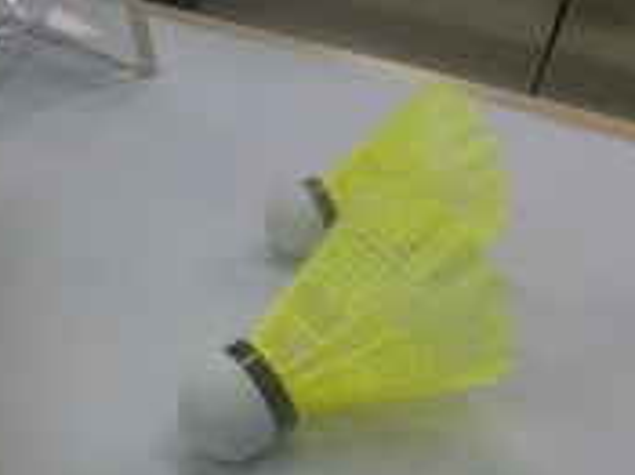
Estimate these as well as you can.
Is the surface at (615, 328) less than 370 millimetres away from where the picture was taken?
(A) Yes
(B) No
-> A
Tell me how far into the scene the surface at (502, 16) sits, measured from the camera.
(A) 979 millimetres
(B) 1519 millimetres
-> B
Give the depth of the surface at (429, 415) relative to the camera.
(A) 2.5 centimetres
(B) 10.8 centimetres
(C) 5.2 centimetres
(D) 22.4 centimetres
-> D
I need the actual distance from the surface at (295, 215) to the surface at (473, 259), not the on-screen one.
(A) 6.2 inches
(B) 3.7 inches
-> B
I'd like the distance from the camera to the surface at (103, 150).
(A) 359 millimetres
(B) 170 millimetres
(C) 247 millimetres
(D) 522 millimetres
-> A
